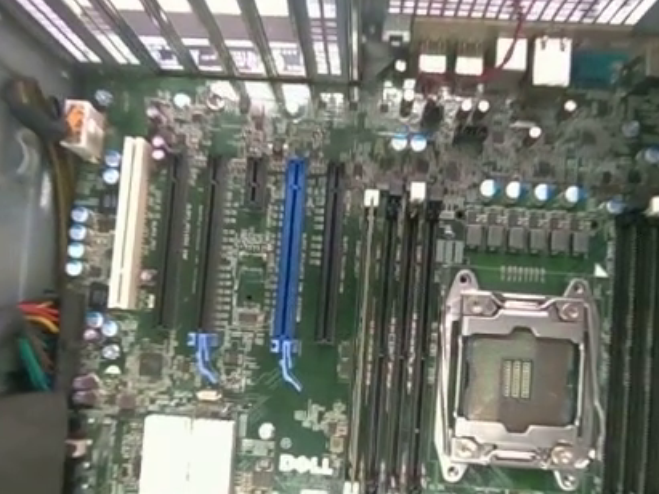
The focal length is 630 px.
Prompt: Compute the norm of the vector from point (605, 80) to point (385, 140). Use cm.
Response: approximately 11.4 cm

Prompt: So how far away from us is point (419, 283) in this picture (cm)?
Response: approximately 31.5 cm

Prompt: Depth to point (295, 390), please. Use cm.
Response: approximately 31.0 cm

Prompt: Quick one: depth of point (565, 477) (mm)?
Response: approximately 299 mm

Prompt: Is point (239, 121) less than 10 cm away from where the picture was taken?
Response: no

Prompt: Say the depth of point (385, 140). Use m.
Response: approximately 0.326 m

